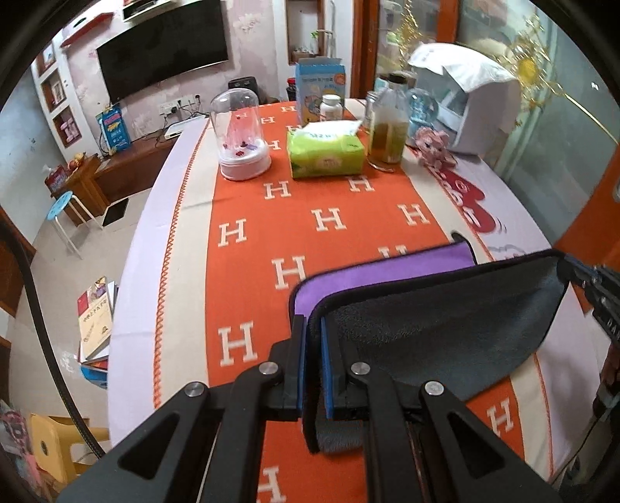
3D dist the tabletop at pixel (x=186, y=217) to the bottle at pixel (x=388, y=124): 15.6 in
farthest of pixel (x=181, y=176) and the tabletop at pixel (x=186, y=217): pixel (x=181, y=176)
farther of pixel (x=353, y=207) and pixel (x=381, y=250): pixel (x=353, y=207)
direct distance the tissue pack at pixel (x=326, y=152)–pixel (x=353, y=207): 4.3 in
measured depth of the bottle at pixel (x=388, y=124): 14.0 in
